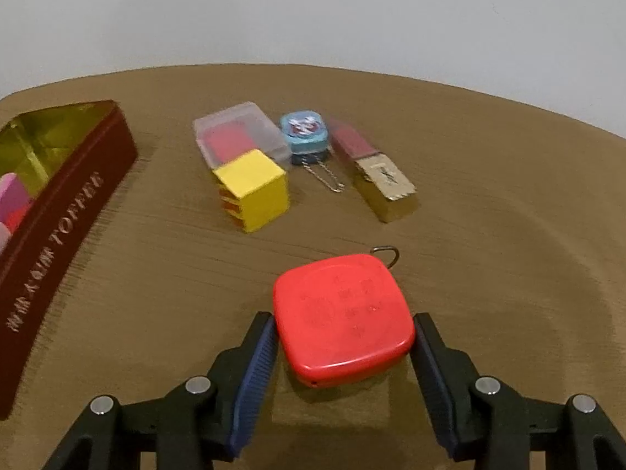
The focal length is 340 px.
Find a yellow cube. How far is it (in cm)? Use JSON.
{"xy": [251, 182], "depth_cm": 18.5}
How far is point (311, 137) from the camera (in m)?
0.23
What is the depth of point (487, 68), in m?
0.34
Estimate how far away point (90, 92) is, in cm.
34.7
